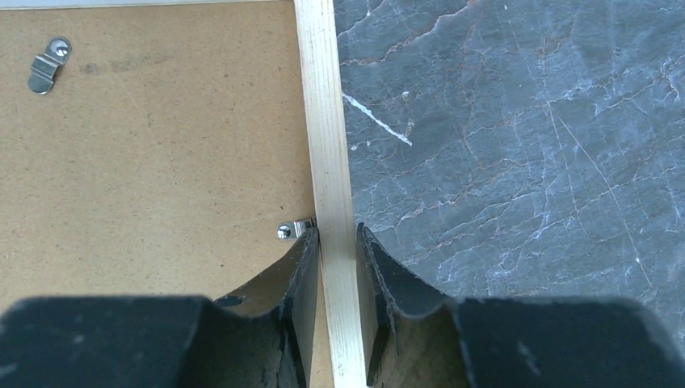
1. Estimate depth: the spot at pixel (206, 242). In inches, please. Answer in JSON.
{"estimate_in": 6.1}
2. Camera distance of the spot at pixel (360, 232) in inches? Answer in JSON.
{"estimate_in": 5.3}
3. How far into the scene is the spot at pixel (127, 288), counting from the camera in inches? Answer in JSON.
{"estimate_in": 6.0}
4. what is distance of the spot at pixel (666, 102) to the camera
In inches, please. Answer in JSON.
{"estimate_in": 7.3}
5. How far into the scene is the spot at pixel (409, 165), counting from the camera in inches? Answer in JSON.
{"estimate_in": 6.6}
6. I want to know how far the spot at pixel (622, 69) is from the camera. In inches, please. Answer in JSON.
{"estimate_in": 7.0}
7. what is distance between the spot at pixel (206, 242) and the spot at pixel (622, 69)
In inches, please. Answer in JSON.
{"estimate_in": 8.8}
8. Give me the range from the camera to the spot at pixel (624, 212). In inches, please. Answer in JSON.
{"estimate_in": 7.5}
